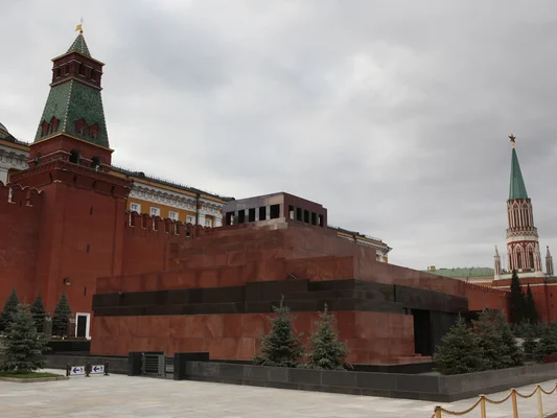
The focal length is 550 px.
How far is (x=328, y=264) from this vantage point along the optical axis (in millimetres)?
17595

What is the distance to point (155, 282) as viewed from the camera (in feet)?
71.5

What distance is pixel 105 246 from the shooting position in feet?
114

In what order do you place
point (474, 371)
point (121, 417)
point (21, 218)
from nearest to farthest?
1. point (121, 417)
2. point (474, 371)
3. point (21, 218)

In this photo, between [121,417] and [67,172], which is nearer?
[121,417]

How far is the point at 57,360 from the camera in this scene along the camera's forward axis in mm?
21054

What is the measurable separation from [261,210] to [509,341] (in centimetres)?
1071

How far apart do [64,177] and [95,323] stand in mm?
12719

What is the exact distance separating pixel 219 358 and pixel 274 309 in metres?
3.29

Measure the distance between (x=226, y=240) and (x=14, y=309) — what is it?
40.7 feet

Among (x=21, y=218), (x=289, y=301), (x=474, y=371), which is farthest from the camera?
(x=21, y=218)

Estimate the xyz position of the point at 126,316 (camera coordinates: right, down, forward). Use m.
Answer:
(-6.08, 4.30, 22.20)

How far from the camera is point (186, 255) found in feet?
76.9

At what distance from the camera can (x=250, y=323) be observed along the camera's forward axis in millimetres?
18507

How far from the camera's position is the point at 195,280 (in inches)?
808

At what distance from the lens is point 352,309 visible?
16586 millimetres

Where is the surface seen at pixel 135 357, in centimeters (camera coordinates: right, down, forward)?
(-476, 495, 1839)

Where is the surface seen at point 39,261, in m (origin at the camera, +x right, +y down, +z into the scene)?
(-13.87, 3.06, 32.01)

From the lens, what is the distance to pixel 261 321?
60.0ft

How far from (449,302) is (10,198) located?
959 inches

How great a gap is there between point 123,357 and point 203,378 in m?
5.58

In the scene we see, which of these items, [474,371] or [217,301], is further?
[217,301]
